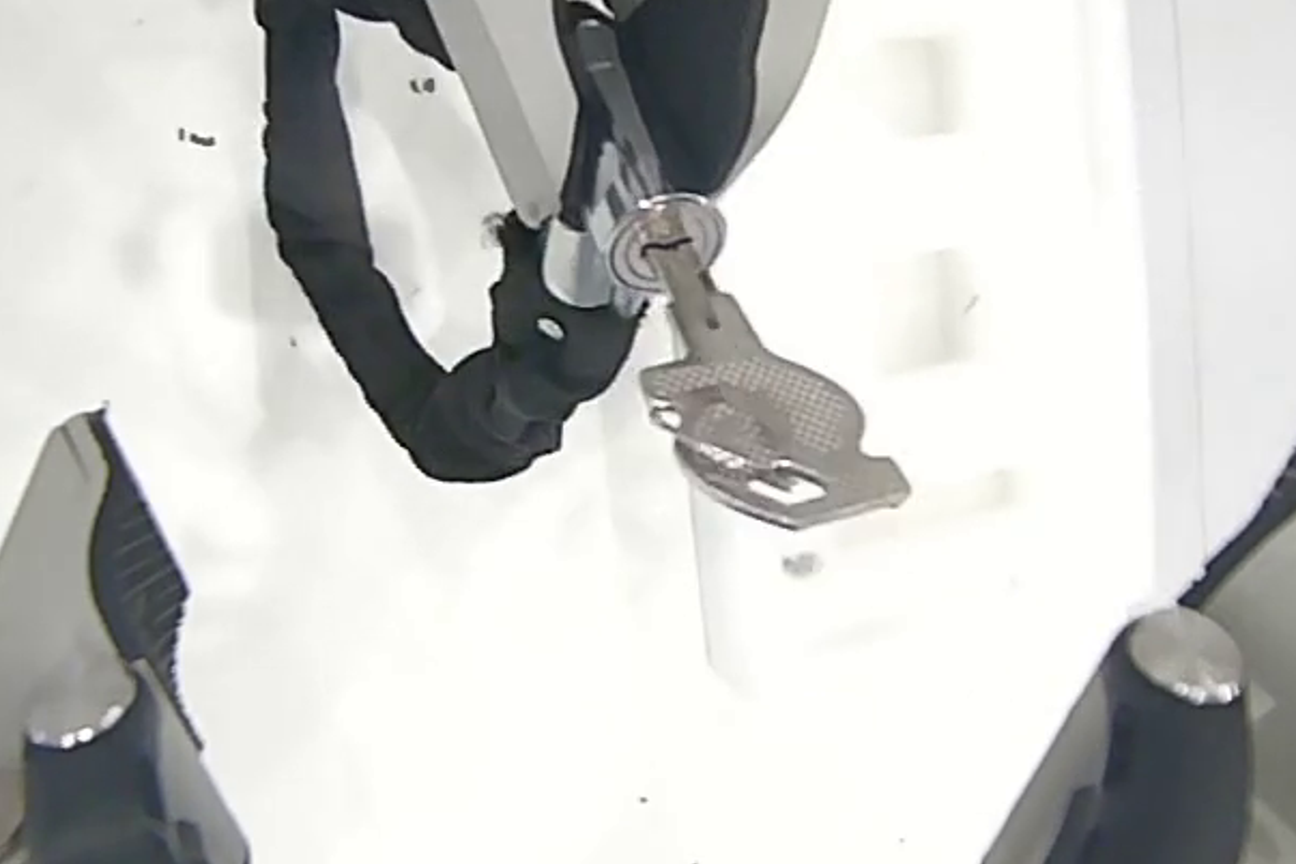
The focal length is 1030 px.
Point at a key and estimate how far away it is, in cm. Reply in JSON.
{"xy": [761, 435], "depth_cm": 13.6}
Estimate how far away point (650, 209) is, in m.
0.15
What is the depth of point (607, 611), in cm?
42.5
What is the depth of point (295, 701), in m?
0.39
